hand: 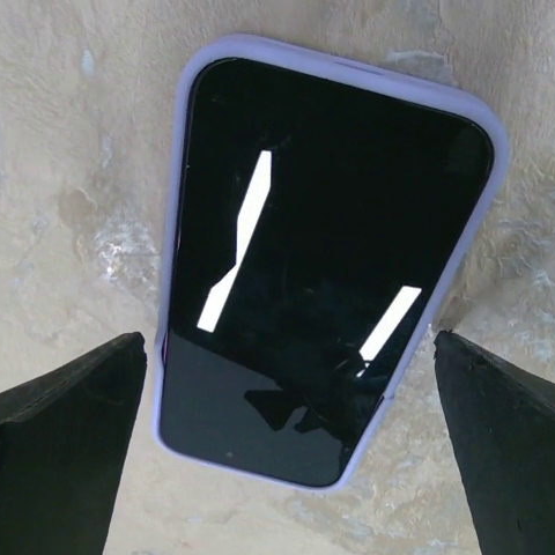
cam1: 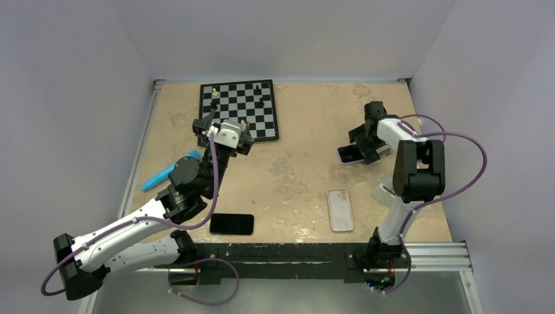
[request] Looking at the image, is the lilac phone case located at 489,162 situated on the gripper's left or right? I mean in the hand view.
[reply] right
